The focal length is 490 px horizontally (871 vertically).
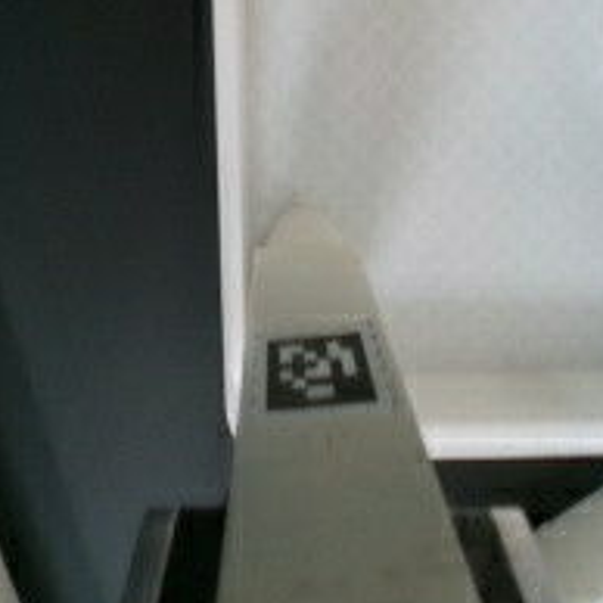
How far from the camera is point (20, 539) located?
0.197 m

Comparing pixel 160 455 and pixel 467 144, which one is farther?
pixel 160 455

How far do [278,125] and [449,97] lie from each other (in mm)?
59

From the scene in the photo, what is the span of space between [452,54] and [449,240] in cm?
3.6

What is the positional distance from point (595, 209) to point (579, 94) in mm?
24

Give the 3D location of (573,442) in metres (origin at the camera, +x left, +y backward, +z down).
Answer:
(-0.090, -0.165, 0.026)

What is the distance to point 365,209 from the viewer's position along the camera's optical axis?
174 mm

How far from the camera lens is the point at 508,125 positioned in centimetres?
17.0

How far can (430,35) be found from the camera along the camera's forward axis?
164 mm

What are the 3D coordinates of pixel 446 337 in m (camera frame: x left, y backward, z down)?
(-0.053, -0.182, 0.007)

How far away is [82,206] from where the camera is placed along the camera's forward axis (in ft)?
0.571

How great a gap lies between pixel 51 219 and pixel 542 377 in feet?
0.598

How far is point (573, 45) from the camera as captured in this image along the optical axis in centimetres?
16.6

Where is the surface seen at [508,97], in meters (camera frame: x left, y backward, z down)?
(-0.071, -0.168, -0.039)

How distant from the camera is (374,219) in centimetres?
17.5

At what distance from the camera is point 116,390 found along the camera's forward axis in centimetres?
18.6

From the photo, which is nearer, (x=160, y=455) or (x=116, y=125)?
(x=116, y=125)

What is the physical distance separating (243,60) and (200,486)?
94 mm

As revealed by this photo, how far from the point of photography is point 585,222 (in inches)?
6.92
